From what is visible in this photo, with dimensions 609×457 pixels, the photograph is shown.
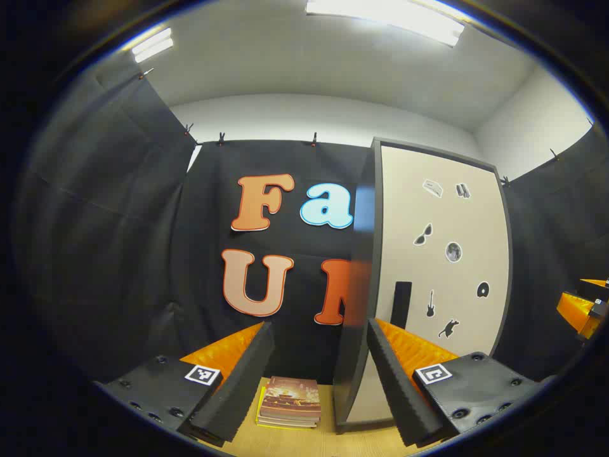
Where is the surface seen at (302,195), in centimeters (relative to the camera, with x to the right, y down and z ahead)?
(-1.1, -16.5, 87.6)

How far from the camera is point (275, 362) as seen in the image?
26.15 inches

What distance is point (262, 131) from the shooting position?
1588 millimetres

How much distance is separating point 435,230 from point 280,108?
77.73 inches

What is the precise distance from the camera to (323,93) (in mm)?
1784

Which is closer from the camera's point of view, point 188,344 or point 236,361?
point 236,361

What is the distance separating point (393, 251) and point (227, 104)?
234.6 cm

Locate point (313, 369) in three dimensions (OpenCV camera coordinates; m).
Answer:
(0.021, 0.654, 0.642)

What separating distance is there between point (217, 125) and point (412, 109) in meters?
2.095

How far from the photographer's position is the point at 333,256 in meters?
0.756

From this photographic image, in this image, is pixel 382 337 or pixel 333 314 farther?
pixel 333 314

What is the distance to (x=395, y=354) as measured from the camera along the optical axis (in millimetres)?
83

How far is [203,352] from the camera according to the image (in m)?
0.085

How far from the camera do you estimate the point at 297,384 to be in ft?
1.737

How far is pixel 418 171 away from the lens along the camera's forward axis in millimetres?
353

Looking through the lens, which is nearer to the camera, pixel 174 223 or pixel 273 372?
pixel 273 372

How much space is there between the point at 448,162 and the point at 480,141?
7.620 feet

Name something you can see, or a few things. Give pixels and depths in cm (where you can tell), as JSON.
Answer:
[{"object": "wooden table", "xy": [308, 441]}, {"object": "handle", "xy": [401, 303], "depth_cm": 28.0}, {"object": "cabinet", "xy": [441, 266], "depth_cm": 29.3}]
